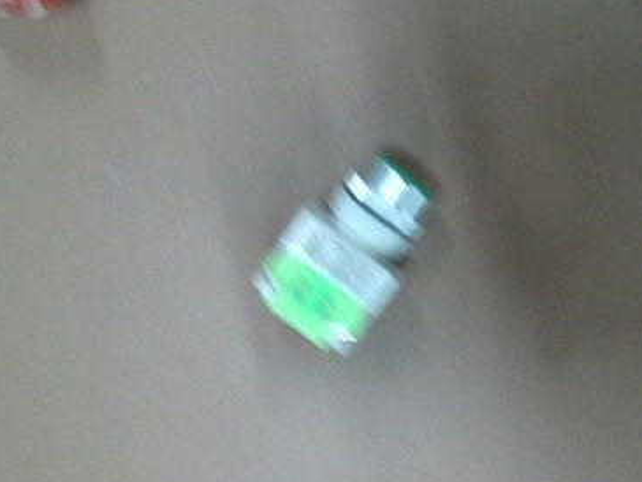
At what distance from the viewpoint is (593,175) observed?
0.23 metres

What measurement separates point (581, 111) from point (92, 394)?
21.0 cm

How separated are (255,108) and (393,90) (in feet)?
0.16

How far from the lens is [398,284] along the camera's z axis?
0.24 metres

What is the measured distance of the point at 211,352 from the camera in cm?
26.0

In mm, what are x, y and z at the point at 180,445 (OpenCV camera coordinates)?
(-55, 81, 267)

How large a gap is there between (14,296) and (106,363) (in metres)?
0.04

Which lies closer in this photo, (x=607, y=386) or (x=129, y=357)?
(x=607, y=386)

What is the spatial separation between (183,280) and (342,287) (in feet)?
0.23

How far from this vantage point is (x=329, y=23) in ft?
0.78

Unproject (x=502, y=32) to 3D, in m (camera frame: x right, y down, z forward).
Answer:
(0.061, -0.070, 0.229)

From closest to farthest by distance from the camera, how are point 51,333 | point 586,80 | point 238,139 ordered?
point 586,80 → point 238,139 → point 51,333

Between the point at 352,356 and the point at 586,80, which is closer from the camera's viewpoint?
the point at 586,80

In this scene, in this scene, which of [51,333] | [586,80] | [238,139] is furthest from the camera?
[51,333]

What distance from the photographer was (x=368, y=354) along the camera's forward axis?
0.25 meters

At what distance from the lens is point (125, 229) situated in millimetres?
258

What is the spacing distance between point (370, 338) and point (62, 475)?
139 mm

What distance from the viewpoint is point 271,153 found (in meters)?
0.25

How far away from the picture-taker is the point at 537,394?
24.2 centimetres

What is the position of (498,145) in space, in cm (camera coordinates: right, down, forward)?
(6.1, -3.3, 23.4)

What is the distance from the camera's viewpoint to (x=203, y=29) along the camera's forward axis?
24.4 centimetres

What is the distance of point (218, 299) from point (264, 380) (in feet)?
0.12
